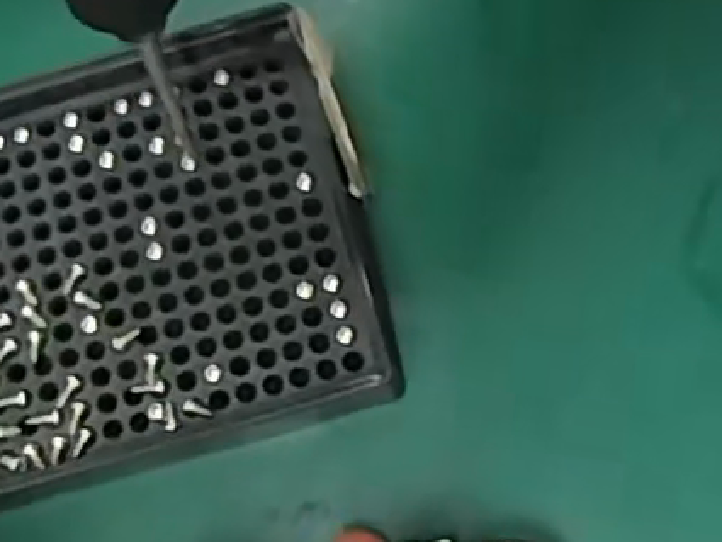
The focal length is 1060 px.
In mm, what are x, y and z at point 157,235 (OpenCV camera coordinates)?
(-45, -8, 237)

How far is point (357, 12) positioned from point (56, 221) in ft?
0.280

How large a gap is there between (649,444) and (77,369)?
0.128 metres

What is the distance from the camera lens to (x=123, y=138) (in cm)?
24.3

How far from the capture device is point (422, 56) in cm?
25.6

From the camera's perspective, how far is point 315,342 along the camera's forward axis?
22.7cm

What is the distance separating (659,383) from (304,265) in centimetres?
8.5

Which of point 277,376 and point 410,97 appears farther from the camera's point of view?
point 410,97

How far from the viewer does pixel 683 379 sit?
0.236 meters

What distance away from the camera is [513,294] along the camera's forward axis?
241 millimetres

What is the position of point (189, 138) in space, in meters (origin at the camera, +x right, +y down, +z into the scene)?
(-0.038, -0.030, 0.242)

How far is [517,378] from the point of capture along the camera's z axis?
23.8 cm

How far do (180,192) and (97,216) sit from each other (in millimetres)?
19

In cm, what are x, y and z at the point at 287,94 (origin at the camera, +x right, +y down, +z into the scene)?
(-1.6, -4.0, 24.3)

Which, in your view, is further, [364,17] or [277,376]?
[364,17]

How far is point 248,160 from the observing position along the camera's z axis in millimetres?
240

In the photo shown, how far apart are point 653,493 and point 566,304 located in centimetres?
4.7

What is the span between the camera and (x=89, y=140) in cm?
24.5

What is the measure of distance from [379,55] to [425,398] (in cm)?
8.2

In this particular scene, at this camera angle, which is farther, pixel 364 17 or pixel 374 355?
pixel 364 17

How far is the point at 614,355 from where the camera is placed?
0.781 feet
